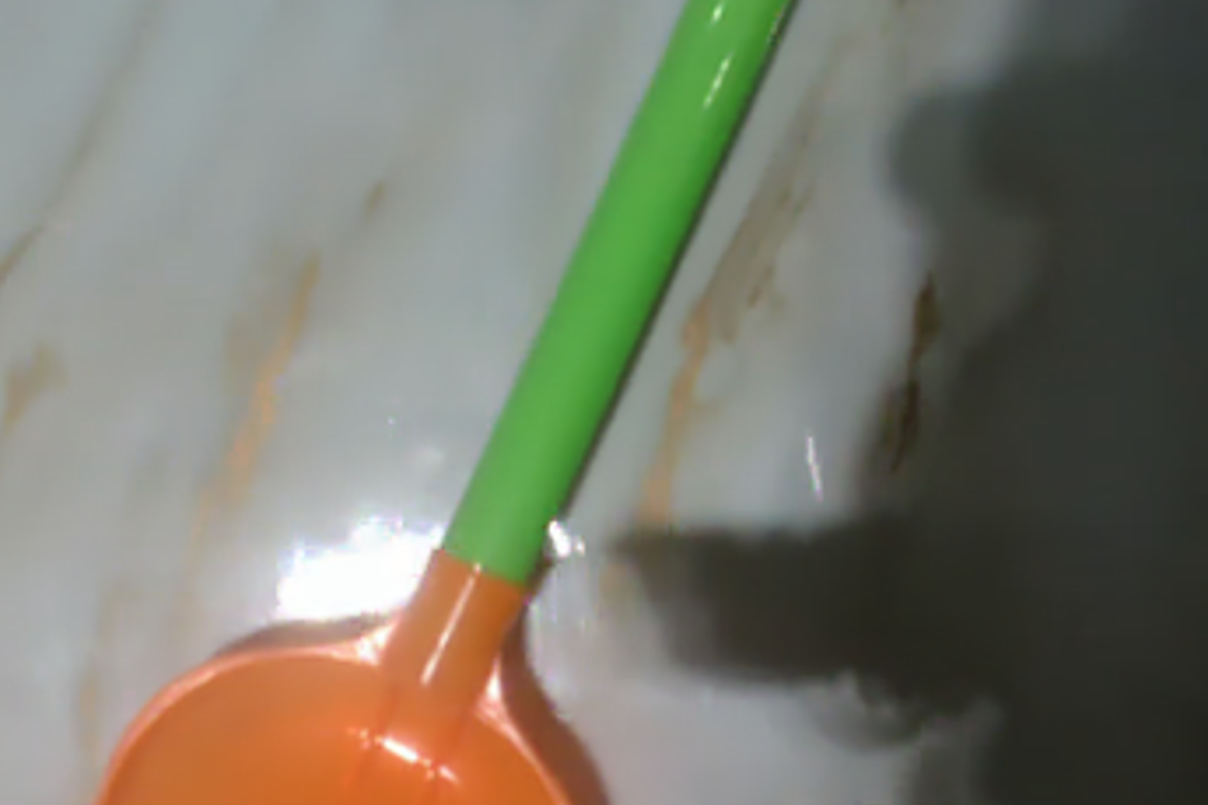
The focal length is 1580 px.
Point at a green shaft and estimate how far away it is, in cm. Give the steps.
Location: (688, 120)
Edge pixels: (601, 195), (688, 234)
Size in the image = sqrt((688 - 601)^2 + (234 - 195)^2) = 95 px
Physical size: about 1.9 cm
Depth = focal length * physical size / size in the image = 1580 * 1.9 / 95 = 31.6 cm
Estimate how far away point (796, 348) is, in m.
0.345
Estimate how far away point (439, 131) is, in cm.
34.0
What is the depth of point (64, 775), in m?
0.347
